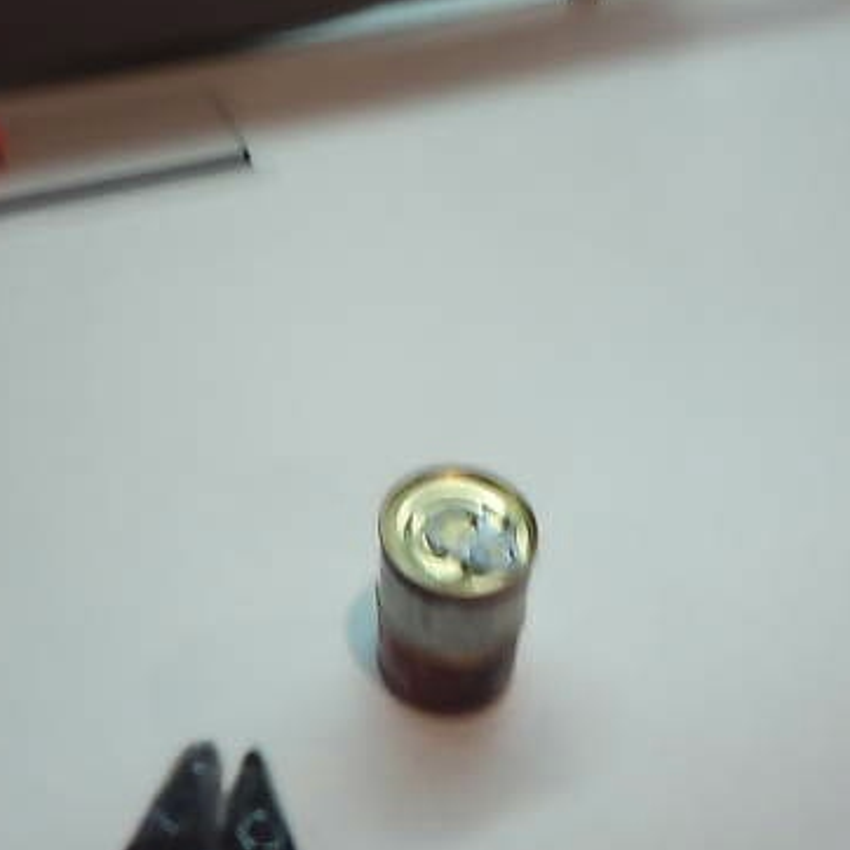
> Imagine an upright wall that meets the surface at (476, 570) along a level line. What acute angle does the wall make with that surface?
87°
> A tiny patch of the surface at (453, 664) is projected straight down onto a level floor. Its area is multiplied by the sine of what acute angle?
2°
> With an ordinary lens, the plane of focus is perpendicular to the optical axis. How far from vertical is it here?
46°
